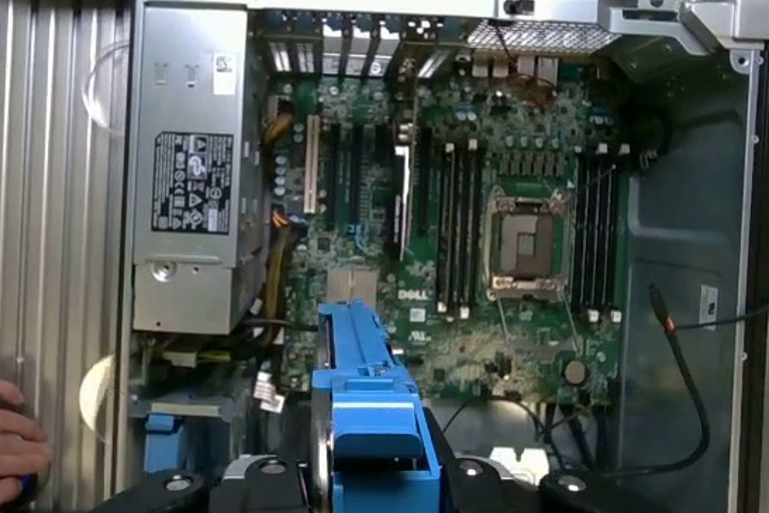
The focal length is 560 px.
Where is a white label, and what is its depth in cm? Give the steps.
Position in the image: (226, 61)
Edge pixels: (224, 54), (224, 95)
Span in the image = 95 − 54 = 41 px
Physical span ≈ 2.6 cm
Distance from the camera = focal length × physical span ÷ span in the image = 560 × 2.6 ÷ 41 = 35.5 cm
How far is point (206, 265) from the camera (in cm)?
35.8
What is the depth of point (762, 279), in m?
0.351
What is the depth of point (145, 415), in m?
0.370
